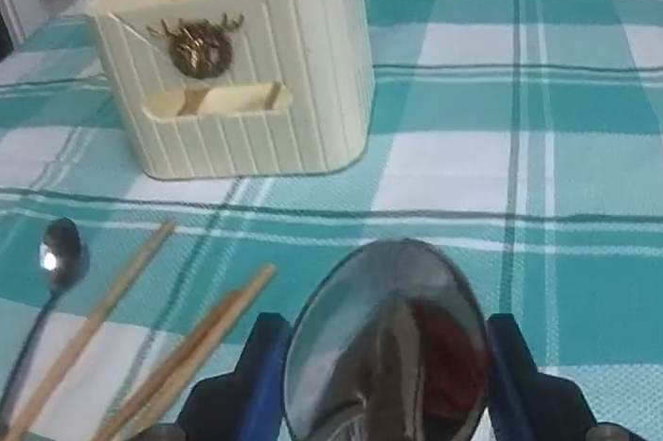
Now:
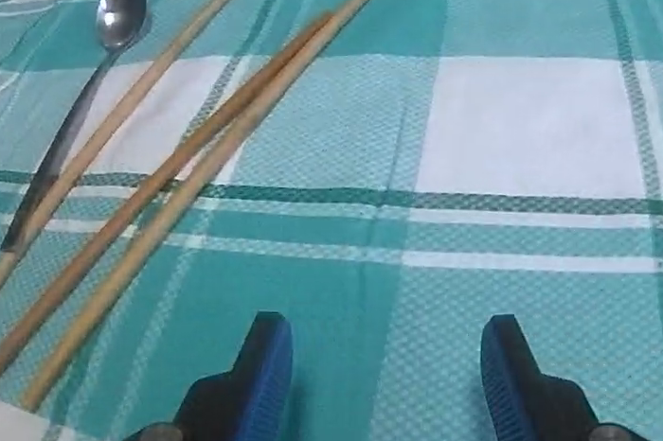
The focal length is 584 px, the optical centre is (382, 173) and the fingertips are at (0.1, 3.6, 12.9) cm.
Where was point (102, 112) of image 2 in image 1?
[43, 366]
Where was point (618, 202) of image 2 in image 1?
out of view
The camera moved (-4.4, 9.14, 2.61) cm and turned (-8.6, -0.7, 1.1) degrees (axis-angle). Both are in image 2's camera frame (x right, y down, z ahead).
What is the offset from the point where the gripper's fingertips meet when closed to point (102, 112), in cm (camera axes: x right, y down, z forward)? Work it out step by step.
In image 1: (43, 366)
Lens distortion: too large to triangulate
Depth ≈ 24.0 cm
Right of the camera ≈ -12.6 cm
Down from the camera ≈ -2.7 cm
From the fingertips = (right, down, depth) - fingertips = (-12.6, -2.7, 24.0) - (0.1, 3.6, 12.9) = (-12.7, -6.3, 11.1) cm
Is that point where the fingertips would close? no
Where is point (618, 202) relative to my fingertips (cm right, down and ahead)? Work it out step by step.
In image 1: out of view, so can't triangulate
Depth ≈ 17.3 cm
Right of the camera ≈ 7.4 cm
Down from the camera ≈ 0.9 cm
From the fingertips = (right, down, depth) - fingertips = (7.4, 0.9, 17.3) - (0.1, 3.6, 12.9) = (7.3, -2.7, 4.4) cm
Is that point where the fingertips would close? no
